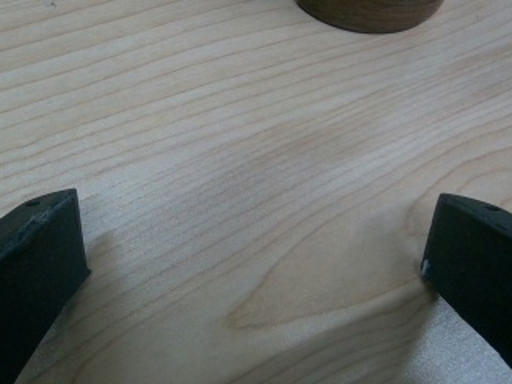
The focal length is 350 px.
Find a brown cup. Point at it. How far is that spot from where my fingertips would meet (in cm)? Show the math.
Where the fingertips would meet: pixel (250, 215), depth ≈ 11.4 cm
Brown cup: pixel (368, 16), depth ≈ 12.7 cm
Ahead = object depth − fingertip depth = 12.7 − 11.4 = 1.3 cm
Right of the fingertips ≈ 4.5 cm
Down from the fingertips ≈ -7.2 cm
Distance = √(ahead² + right² + down²) = √(1.3² + 4.5² + (-7.2)²) = 8.6 cm
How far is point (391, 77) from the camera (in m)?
0.124
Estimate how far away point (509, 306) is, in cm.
6.3
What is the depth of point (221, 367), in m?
0.084
